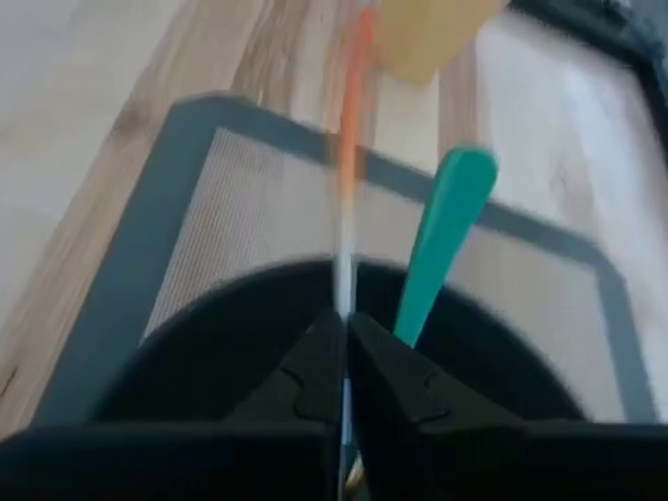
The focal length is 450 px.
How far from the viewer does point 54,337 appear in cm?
15.0

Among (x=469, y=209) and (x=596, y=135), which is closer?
(x=469, y=209)

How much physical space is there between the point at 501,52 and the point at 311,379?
381 mm

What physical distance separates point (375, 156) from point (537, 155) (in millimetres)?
138

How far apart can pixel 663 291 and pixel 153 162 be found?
322mm

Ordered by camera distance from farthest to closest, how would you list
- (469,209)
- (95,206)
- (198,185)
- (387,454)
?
1. (198,185)
2. (95,206)
3. (469,209)
4. (387,454)

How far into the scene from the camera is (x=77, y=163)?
7.19 inches

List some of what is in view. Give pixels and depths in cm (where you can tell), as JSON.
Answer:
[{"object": "green utensil", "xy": [440, 238], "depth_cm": 13.7}, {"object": "orange utensil", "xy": [345, 166]}]

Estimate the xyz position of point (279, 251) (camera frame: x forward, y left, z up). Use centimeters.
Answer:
(20.3, 2.5, 0.0)

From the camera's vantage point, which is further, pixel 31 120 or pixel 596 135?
pixel 596 135

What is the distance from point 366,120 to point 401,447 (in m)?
0.230

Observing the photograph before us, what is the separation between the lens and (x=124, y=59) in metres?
0.218

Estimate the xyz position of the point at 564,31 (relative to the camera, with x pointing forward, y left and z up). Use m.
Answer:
(0.437, -0.215, 0.205)

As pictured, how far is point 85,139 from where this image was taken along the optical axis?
189 millimetres

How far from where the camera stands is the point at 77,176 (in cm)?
18.0

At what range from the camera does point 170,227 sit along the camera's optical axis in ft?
0.613

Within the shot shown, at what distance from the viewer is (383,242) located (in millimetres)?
231

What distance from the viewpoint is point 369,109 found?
0.276 m
